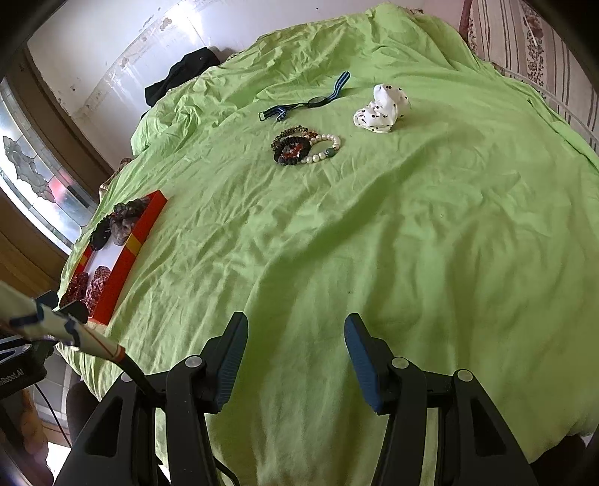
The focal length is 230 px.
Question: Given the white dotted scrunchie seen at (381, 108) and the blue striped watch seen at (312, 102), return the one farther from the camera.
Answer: the blue striped watch

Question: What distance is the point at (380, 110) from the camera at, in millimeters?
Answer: 216mm

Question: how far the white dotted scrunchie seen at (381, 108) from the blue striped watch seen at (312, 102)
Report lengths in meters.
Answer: 0.25m

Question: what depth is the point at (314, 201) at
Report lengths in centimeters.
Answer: 23cm

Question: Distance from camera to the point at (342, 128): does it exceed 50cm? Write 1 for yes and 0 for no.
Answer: 0

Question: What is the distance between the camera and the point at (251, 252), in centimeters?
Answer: 22cm

